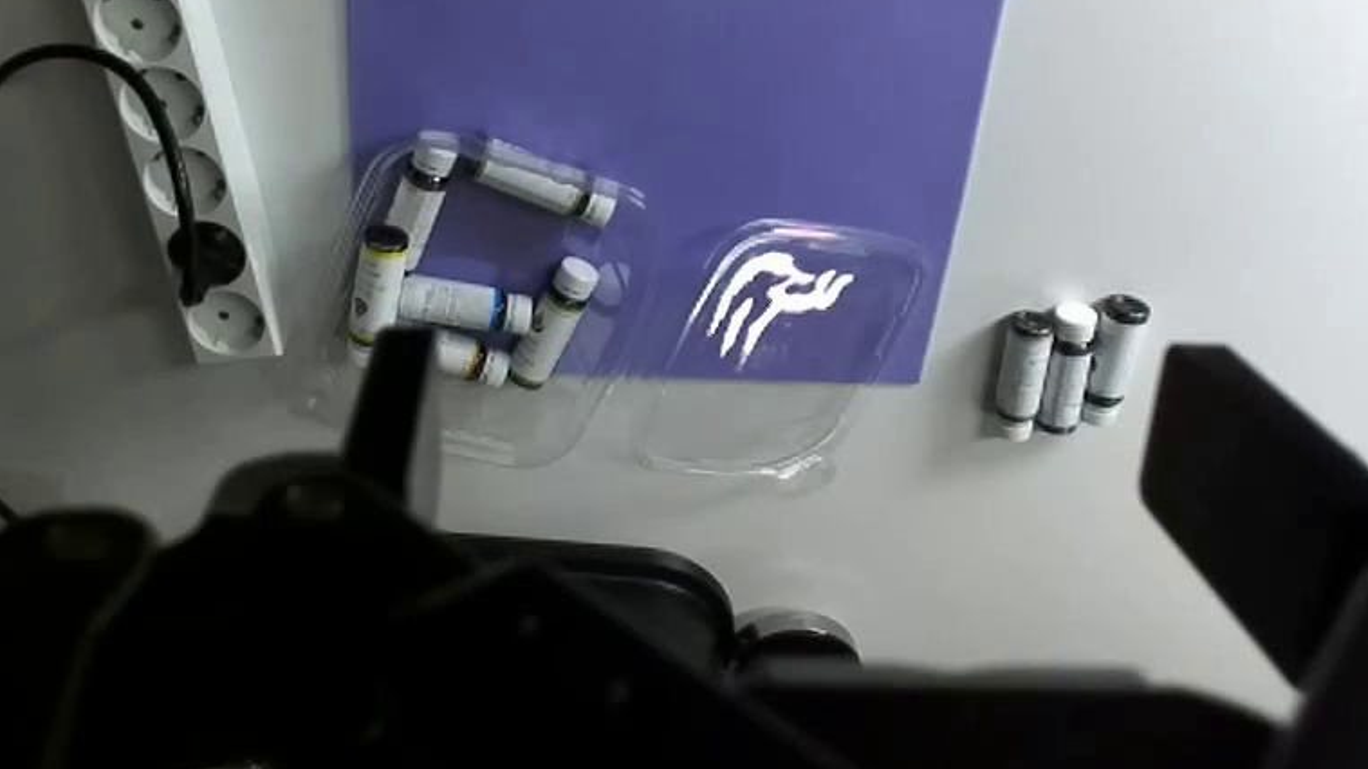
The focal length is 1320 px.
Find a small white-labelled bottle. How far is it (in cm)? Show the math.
Pixel: (453, 304)
Endpoints: (399, 297), (533, 313)
Apparent size = sqrt((533 - 399)^2 + (313 - 297)^2) = 135 px
True size: about 7.3 cm
Depth = focal length * true size / apparent size = 1320 * 7.3 / 135 = 71.4 cm
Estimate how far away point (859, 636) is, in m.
0.881
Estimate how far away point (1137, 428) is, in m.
0.797
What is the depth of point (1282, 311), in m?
0.757
